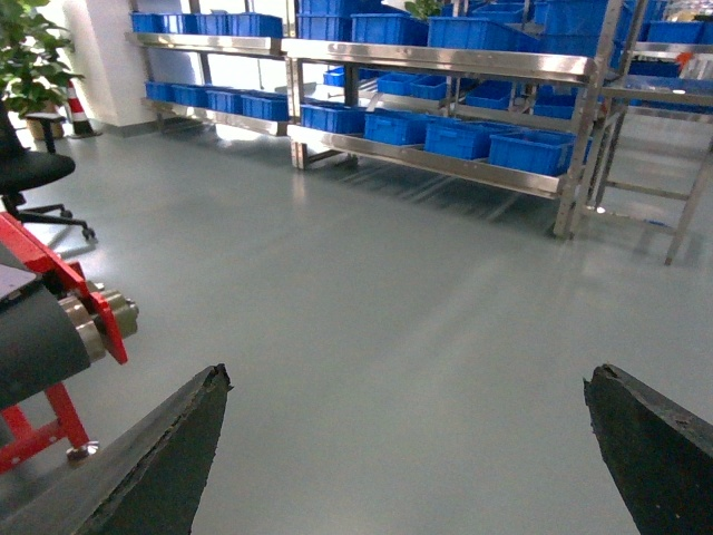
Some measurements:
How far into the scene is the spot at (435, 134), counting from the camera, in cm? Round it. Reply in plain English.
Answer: Seen from the camera, the spot at (435, 134) lies at a depth of 257 centimeters.
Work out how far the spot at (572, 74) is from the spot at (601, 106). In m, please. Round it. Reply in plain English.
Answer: The spot at (601, 106) lies at a distance from the spot at (572, 74) of about 0.30 meters.
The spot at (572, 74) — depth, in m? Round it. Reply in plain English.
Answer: Relative to the camera, the spot at (572, 74) sits at a depth of 2.00 meters.
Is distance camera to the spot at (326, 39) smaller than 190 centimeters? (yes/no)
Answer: No
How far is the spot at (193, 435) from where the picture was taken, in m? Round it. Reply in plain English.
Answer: From where the picture was taken, the spot at (193, 435) is about 0.08 meters away.
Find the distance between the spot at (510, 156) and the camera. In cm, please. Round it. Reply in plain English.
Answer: Seen from the camera, the spot at (510, 156) lies at a depth of 235 centimeters.
